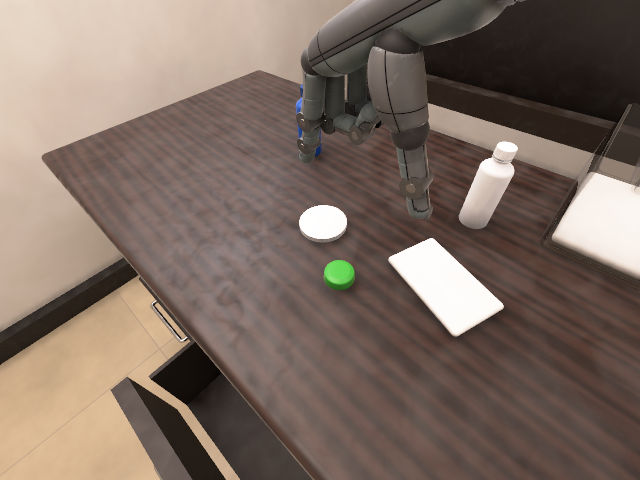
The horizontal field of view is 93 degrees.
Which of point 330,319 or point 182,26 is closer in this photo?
point 330,319

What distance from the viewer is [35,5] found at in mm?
809

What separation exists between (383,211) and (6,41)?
109.1cm

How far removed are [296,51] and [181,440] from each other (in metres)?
1.614

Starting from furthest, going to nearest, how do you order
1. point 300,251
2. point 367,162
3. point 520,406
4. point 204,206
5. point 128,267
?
1. point 128,267
2. point 367,162
3. point 204,206
4. point 300,251
5. point 520,406

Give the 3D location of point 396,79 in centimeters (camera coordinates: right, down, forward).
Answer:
(4.5, -9.5, 18.0)

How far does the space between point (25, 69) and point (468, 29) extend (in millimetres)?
1196

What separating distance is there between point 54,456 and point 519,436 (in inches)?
51.23

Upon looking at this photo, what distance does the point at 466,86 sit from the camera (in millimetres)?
828

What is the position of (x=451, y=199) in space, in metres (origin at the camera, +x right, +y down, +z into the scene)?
(0.221, -0.068, 0.510)

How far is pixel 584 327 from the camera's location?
0.355 metres

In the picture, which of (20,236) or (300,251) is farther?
(20,236)

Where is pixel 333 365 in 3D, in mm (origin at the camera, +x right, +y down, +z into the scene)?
(15, 139, 336)

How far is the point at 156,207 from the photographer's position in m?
0.522

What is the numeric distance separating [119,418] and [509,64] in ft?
5.096

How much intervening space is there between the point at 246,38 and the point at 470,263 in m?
1.337

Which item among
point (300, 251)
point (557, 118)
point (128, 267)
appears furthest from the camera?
point (128, 267)

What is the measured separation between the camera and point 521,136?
166.4 cm

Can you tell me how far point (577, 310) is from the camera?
1.211 feet

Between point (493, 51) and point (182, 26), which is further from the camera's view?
point (182, 26)

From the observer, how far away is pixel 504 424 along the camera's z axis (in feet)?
0.961

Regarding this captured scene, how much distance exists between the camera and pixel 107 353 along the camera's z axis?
1.157 metres

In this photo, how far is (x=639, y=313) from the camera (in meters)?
0.364
